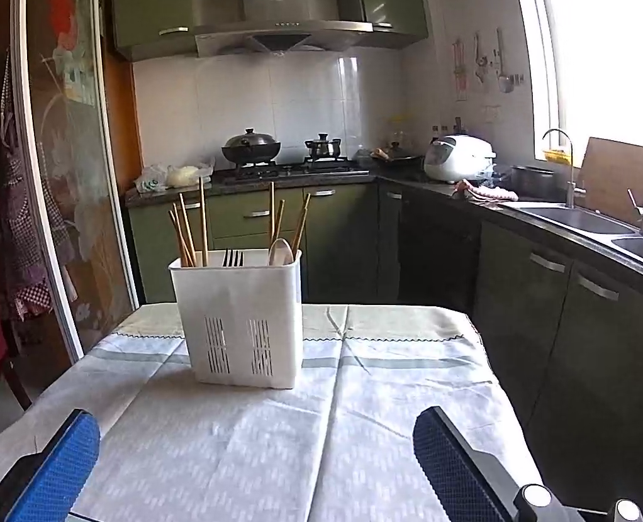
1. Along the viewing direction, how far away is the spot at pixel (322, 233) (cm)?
201.3
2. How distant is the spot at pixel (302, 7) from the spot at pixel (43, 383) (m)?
2.468
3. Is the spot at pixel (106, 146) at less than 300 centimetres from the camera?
Yes.
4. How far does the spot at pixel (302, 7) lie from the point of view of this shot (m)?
1.859
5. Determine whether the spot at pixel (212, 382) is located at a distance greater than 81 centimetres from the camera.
No.
